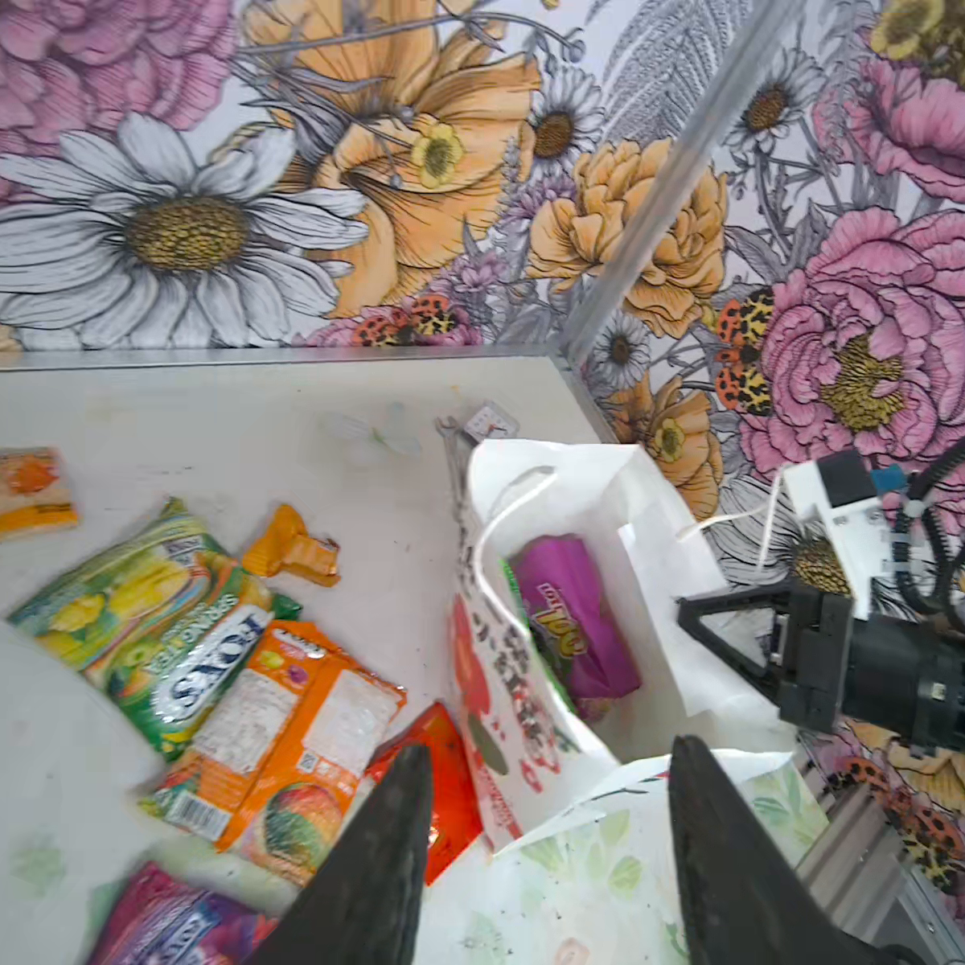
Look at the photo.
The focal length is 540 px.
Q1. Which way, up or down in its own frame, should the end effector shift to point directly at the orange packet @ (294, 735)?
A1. down

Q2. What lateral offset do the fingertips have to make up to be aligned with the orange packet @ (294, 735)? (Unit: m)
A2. left: 0.196 m

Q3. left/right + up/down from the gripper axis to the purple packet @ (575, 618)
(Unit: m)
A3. right: 0.020 m, down: 0.209 m

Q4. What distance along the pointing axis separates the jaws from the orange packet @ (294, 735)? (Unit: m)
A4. about 0.226 m

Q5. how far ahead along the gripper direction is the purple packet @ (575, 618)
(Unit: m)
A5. about 0.274 m

